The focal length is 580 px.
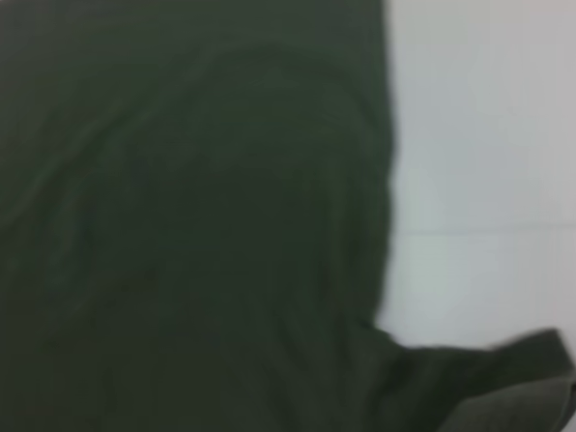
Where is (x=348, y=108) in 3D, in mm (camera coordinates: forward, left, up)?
(442, -46, 81)

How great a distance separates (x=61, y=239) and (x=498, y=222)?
11.43 inches

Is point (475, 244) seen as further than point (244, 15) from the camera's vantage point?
No

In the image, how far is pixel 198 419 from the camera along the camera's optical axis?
30.8 centimetres

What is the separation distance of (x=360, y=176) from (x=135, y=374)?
0.621ft

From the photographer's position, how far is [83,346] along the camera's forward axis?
13.88 inches

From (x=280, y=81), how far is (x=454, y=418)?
0.300m

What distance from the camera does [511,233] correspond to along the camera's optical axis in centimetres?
34.7

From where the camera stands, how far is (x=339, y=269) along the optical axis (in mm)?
351

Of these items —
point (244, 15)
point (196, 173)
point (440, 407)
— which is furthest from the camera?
point (244, 15)

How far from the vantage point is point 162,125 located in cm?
47.0

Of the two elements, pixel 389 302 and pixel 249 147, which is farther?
pixel 249 147

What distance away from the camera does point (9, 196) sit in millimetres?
449

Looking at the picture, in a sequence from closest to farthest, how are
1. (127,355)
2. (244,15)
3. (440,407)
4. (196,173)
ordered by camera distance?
1. (440,407)
2. (127,355)
3. (196,173)
4. (244,15)

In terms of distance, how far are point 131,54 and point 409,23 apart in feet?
0.819

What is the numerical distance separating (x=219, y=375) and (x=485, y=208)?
18.8 centimetres

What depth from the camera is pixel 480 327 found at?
0.314 meters

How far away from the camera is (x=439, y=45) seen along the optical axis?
468 mm

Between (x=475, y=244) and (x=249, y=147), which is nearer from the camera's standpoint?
(x=475, y=244)

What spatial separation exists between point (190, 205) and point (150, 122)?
0.103 metres

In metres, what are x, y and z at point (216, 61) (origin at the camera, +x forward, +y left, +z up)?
(0.511, 0.063, 0.135)

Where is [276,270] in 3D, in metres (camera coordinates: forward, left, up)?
(0.360, 0.007, -0.033)

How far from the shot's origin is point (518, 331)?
30.9cm
